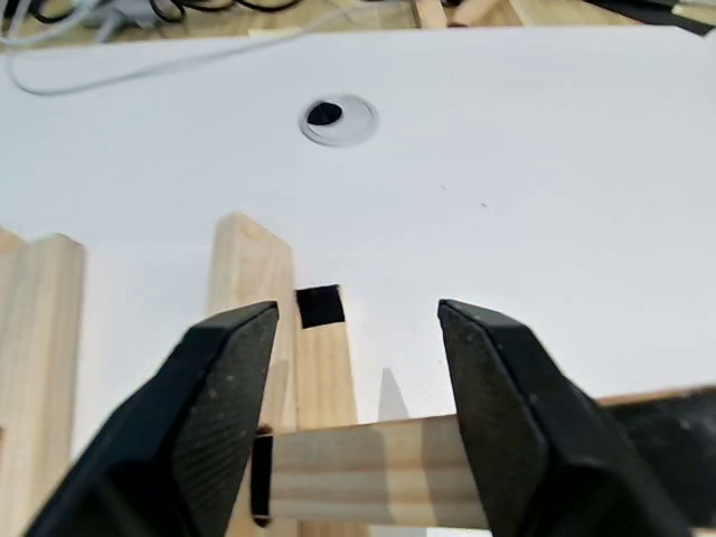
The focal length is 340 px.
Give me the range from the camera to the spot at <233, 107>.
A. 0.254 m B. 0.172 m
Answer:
A
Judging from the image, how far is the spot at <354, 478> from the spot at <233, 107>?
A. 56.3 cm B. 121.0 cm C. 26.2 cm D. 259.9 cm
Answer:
C
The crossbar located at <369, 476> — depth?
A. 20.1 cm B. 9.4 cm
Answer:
B
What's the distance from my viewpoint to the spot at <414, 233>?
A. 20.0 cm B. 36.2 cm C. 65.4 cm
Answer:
A
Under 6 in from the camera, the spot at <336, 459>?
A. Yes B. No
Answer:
A
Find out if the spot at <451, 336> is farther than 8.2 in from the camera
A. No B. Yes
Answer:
A
